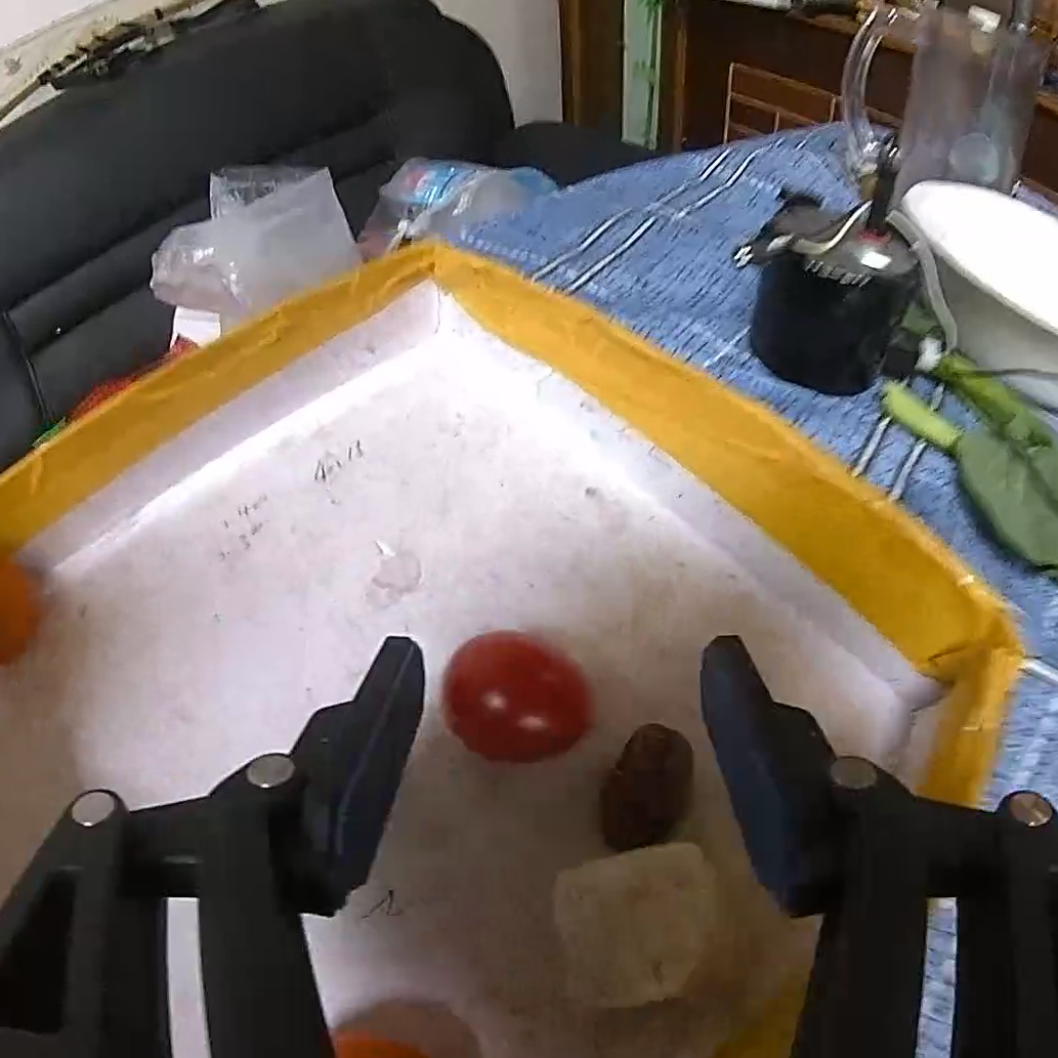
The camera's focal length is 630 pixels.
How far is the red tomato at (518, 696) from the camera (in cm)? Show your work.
True size ≈ 3.3 cm
Opposite edges: (442, 696), (589, 696)
Apparent size = 589 - 442 = 147 px
Distance from the camera = focal length * true size / apparent size = 630 * 3.3 / 147 = 14.1 cm
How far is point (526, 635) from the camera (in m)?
0.16
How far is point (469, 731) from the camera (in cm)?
13.1
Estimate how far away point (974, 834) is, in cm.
6.2
